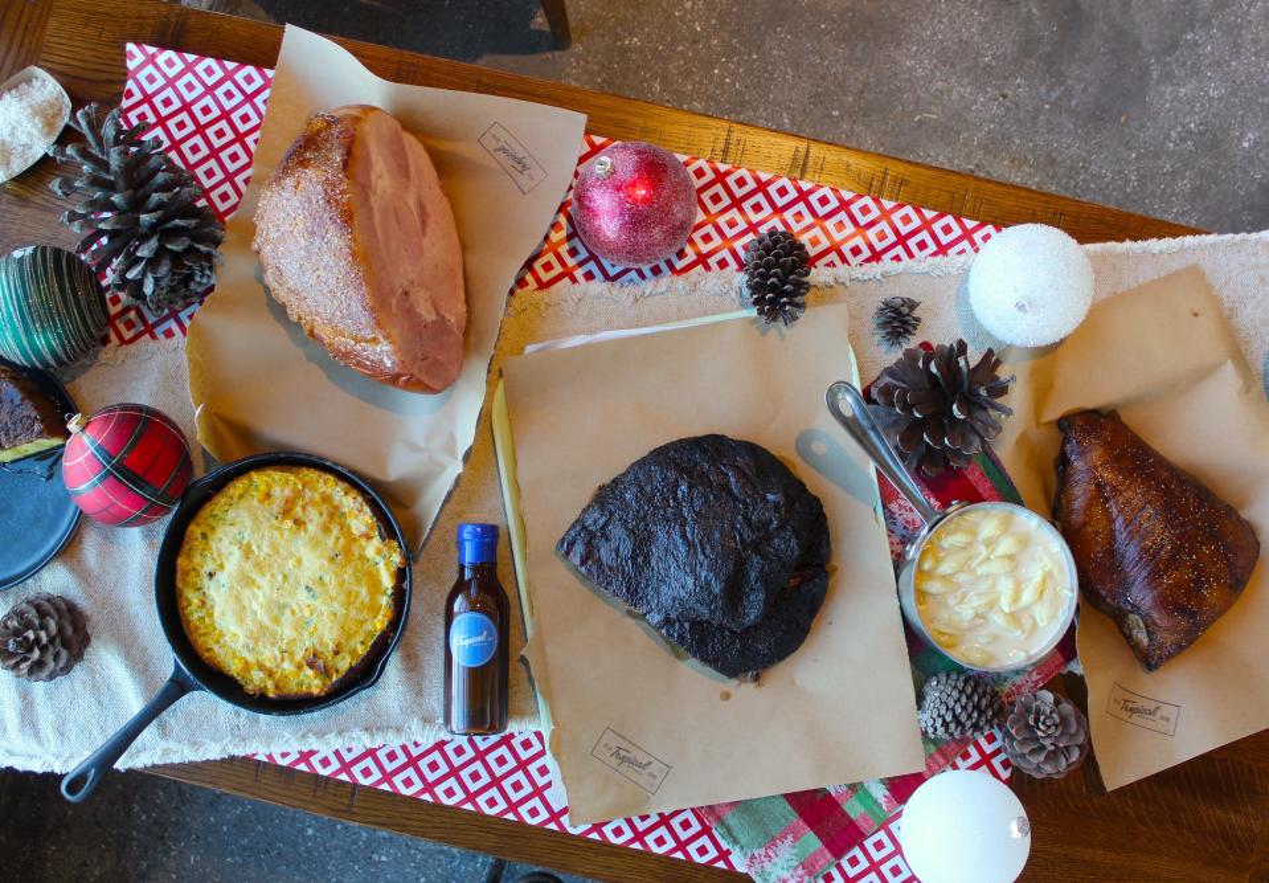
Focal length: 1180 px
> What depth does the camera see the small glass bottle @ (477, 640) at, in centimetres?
The small glass bottle @ (477, 640) sits about 104.0 cm away.
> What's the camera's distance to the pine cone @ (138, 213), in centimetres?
I'd estimate 101.5 cm.
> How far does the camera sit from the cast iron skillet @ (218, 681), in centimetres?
I'd say 103.1 cm.
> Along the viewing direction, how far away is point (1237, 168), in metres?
1.481 m.
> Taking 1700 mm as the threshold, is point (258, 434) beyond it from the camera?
No.
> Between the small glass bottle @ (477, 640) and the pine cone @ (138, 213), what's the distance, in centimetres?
It comes to 46.9 cm.
